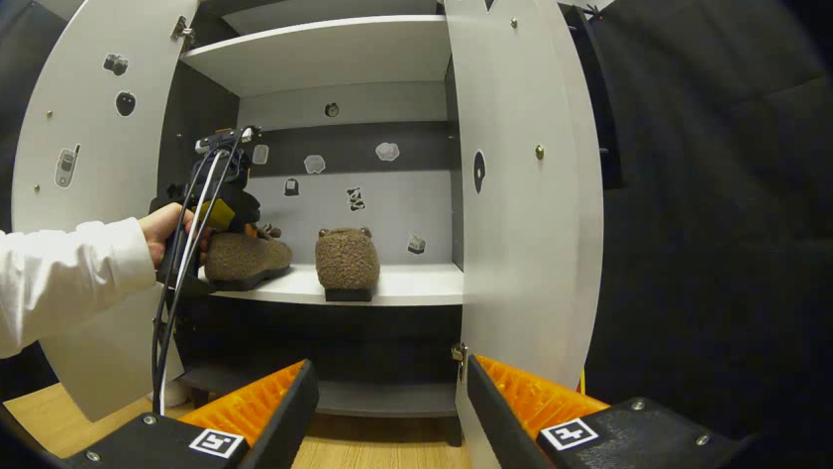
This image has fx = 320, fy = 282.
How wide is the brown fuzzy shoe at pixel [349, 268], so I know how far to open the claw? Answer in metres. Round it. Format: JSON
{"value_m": 0.08}
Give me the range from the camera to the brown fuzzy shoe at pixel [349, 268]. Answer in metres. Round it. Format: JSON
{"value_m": 0.36}
